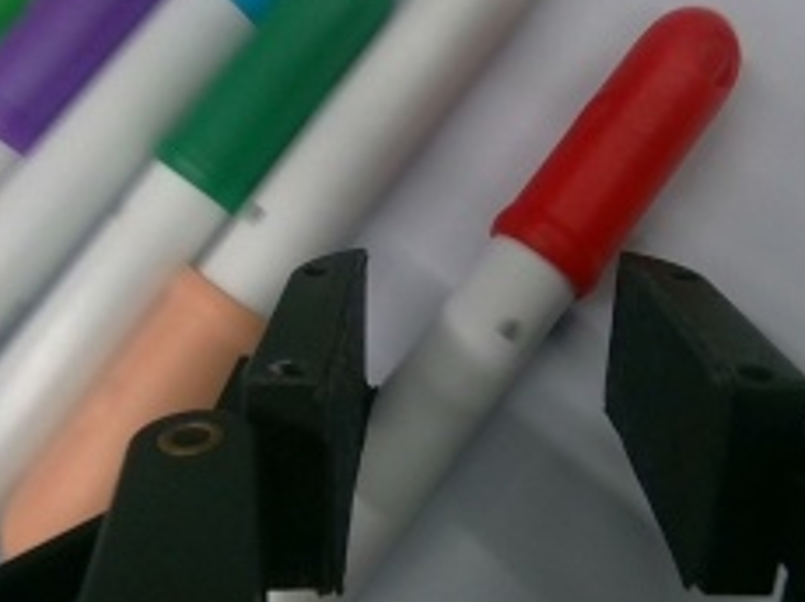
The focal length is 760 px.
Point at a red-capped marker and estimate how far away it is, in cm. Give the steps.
Location: (579, 208)
Edge pixels: (446, 303), (524, 362)
Span in the image = √((524 - 446)² + (362 - 303)²) = 98 px
True span ≈ 1.4 cm
Distance = focal length × true span / span in the image = 760 × 1.4 / 98 = 10.9 cm
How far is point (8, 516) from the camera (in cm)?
10.5
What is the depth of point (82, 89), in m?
0.12
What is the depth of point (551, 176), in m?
0.11
